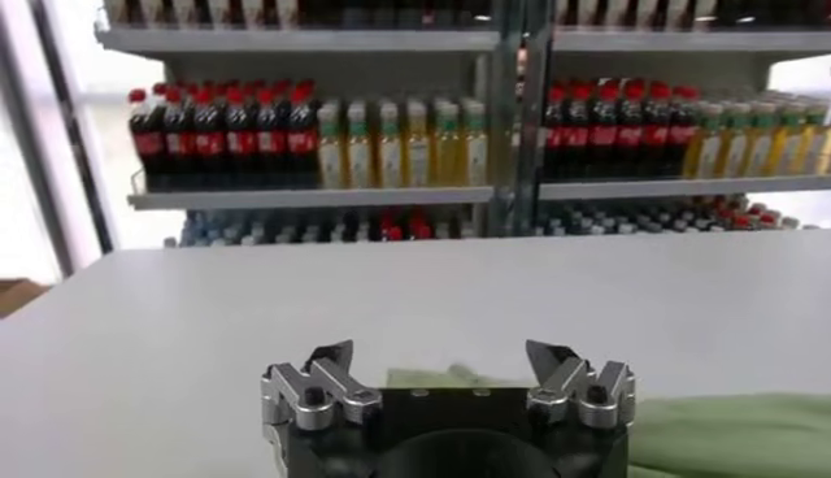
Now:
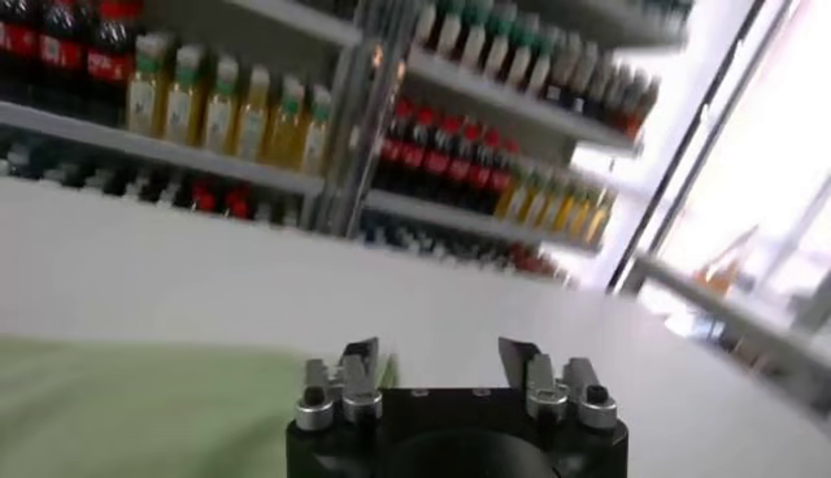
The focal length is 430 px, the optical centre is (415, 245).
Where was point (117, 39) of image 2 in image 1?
[304, 117]
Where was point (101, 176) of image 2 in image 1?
[312, 230]
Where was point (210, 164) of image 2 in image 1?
[392, 198]
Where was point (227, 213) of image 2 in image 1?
[413, 238]
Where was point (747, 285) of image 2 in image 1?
out of view
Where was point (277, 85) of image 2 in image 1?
[430, 110]
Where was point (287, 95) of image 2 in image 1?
[442, 116]
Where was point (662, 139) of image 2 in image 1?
out of view
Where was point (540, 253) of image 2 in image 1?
[751, 205]
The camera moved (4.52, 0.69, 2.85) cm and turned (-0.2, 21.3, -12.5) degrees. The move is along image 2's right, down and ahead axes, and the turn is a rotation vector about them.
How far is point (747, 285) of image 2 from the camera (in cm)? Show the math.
Same point in image 1: out of view, so can't triangulate
Depth by eye ≈ 140.9 cm
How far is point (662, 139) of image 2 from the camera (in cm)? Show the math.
Same point in image 1: out of view, so can't triangulate
Depth by eye ≈ 214.3 cm
